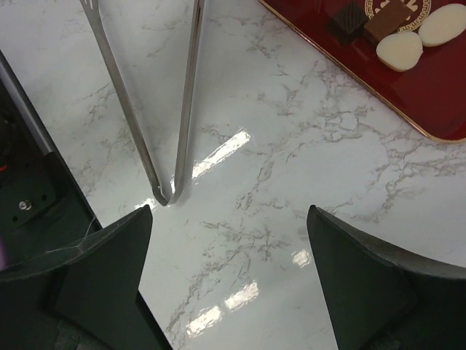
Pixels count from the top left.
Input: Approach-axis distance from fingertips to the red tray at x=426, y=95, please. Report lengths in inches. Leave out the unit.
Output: 5.2
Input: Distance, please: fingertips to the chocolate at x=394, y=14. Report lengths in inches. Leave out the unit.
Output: 9.0
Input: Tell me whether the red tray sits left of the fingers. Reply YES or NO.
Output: NO
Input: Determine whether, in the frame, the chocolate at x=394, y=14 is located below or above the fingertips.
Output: above
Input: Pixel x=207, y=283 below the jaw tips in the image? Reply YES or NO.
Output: YES
